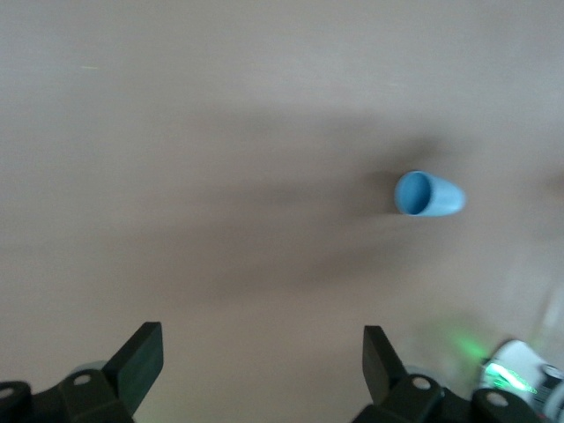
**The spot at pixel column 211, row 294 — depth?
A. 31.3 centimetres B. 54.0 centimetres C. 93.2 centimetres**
B.

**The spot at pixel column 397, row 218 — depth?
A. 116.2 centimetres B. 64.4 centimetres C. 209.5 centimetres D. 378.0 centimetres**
B.

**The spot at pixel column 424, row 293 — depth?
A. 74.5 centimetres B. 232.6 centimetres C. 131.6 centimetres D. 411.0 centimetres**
A.

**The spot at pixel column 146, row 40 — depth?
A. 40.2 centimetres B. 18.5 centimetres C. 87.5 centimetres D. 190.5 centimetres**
A.

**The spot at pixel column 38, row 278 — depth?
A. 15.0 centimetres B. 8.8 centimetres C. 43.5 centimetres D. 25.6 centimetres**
C.

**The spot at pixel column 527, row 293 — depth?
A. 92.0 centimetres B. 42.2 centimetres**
A.

